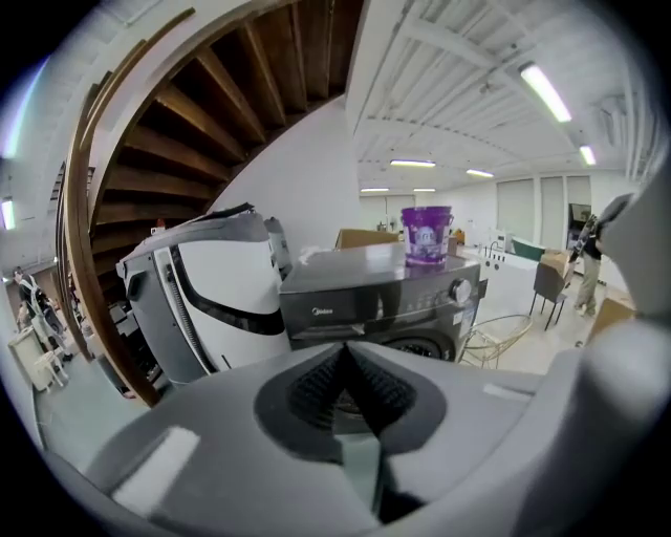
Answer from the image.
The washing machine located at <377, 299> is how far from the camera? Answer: 0.36 metres
